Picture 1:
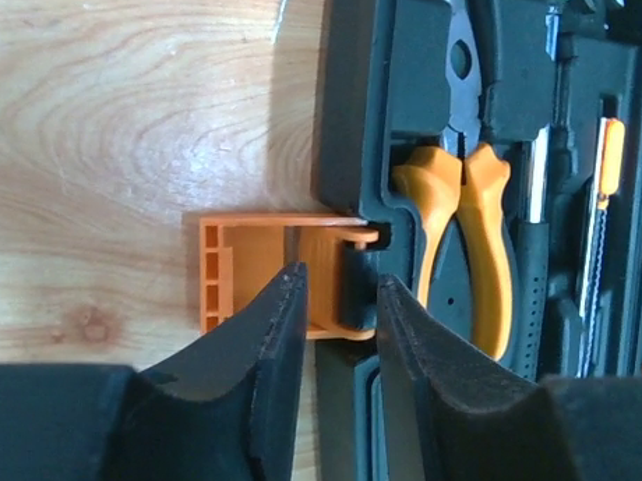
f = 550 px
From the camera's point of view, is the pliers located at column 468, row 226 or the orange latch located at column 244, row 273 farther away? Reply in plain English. Out of the orange latch located at column 244, row 273 and the pliers located at column 468, row 226, the one further from the camera is the pliers.
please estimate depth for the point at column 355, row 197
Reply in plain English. Measured from the camera, the point at column 355, row 197 is 147 millimetres away.
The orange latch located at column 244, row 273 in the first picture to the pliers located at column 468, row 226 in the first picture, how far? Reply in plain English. The Euclidean distance from the orange latch located at column 244, row 273 in the first picture to the pliers located at column 468, row 226 in the first picture measures 77 millimetres.
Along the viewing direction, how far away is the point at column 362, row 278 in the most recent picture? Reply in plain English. In camera coordinates, the point at column 362, row 278 in the most recent picture has a depth of 151 millimetres.
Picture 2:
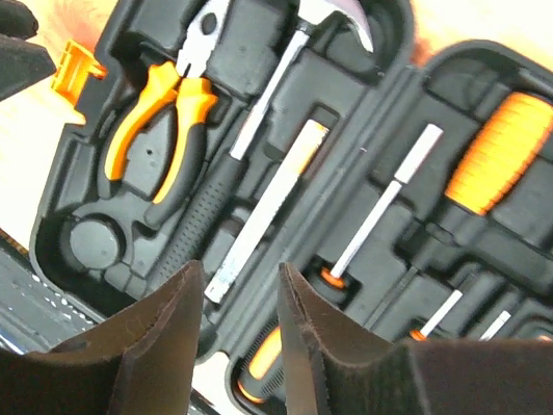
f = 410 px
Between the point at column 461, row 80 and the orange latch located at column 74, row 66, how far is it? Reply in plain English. The Euclidean distance from the orange latch located at column 74, row 66 to the point at column 461, row 80 measures 229 millimetres.
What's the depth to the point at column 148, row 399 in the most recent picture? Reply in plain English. Seen from the camera, the point at column 148, row 399 in the most recent picture lies at a depth of 73 millimetres.
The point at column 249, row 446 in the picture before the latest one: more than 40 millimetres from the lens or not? Yep
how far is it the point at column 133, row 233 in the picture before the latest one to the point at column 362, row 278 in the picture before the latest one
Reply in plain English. The segment joining the point at column 133, row 233 in the picture before the latest one and the point at column 362, row 278 in the picture before the latest one has a length of 63 millimetres.
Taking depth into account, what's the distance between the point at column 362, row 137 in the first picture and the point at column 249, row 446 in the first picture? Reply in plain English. The point at column 362, row 137 in the first picture and the point at column 249, row 446 in the first picture sit about 95 millimetres from each other.
